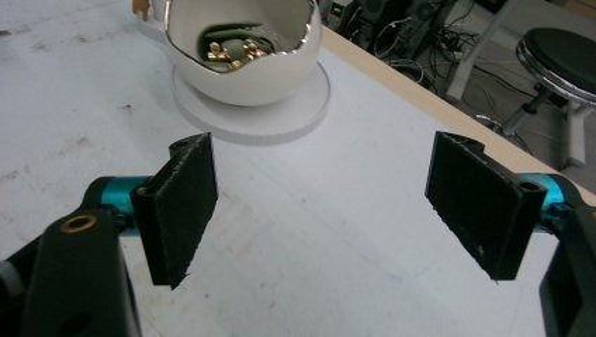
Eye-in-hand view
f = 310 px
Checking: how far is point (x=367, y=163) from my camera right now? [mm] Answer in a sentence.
Point (x=367, y=163) lies at roughly 300 millimeters from the camera.
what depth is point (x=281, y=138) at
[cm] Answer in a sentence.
In camera coordinates, point (x=281, y=138) has a depth of 29.0 centimeters.
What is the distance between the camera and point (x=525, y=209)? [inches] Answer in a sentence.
Point (x=525, y=209) lies at roughly 2.8 inches from the camera.
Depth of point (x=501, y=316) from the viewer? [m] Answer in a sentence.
The range from the camera to point (x=501, y=316) is 0.234 meters.
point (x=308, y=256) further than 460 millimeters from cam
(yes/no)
no
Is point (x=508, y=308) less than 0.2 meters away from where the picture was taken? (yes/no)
no
